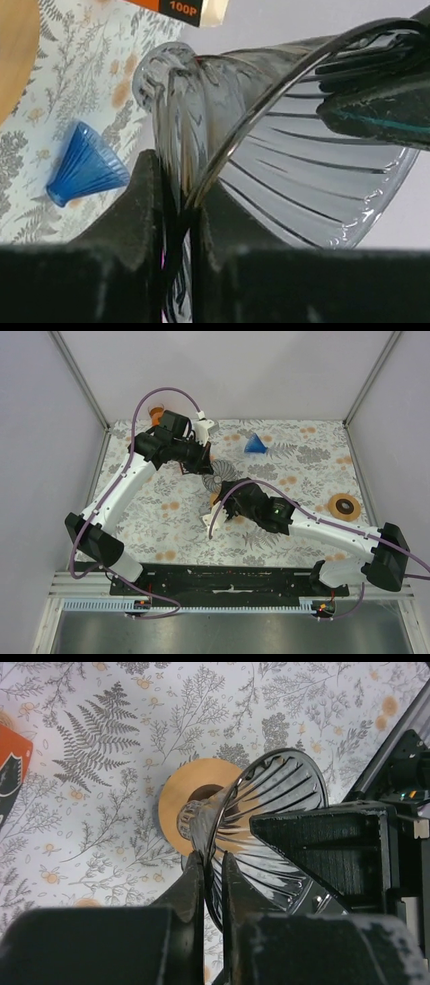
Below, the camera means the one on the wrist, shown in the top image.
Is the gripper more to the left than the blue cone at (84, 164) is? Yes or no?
No.
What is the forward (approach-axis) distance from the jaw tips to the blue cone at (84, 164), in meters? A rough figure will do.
About 0.19 meters.
